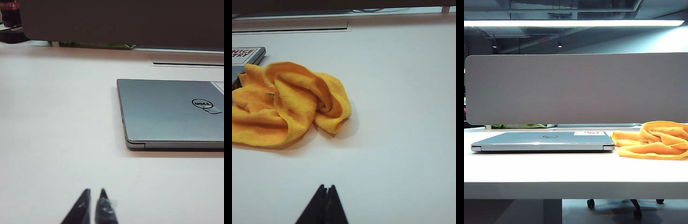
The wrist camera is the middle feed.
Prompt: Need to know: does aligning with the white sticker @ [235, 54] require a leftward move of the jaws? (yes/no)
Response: Yes.

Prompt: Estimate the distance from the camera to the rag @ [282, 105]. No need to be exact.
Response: 290 mm.

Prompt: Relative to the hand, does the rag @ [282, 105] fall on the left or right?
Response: Left.

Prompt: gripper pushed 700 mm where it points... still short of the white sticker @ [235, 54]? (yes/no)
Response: No.

